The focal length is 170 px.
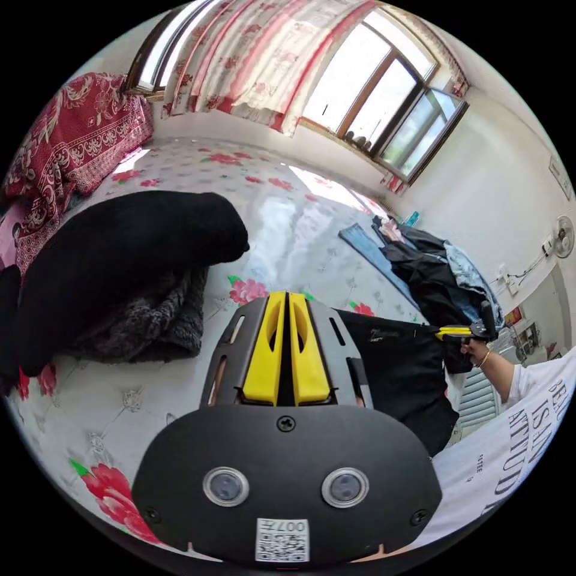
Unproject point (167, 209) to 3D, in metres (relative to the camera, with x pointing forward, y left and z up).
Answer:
(0.215, 0.201, 0.137)

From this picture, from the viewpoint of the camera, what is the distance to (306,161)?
56.09 inches

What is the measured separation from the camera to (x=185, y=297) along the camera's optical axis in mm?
235

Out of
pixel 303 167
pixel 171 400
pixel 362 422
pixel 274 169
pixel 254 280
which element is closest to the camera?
pixel 362 422

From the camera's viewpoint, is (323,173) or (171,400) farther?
(323,173)

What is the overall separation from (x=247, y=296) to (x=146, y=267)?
229 mm

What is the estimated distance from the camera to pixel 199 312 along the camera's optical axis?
0.254 meters

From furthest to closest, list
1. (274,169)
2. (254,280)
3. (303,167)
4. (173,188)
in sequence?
1. (303,167)
2. (274,169)
3. (173,188)
4. (254,280)

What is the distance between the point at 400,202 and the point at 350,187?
93.1 cm

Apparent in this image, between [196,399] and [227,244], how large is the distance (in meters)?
0.267

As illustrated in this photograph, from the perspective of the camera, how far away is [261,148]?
1201 mm

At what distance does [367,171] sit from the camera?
5.502 feet

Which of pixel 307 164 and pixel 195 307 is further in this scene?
pixel 307 164

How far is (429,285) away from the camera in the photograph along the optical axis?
688 millimetres

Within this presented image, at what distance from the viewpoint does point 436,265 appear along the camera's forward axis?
686 millimetres

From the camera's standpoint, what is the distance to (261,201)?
2.162 ft

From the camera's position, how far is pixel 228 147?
1.015m

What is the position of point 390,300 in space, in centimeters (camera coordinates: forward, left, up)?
(61.1, -40.9, -3.5)

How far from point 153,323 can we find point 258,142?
1.697 metres

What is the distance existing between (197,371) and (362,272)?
629 millimetres

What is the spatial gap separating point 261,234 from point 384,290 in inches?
20.63

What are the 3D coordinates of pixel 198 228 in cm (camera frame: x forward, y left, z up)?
(22.3, 13.8, 9.7)

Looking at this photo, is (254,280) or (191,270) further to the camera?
(254,280)
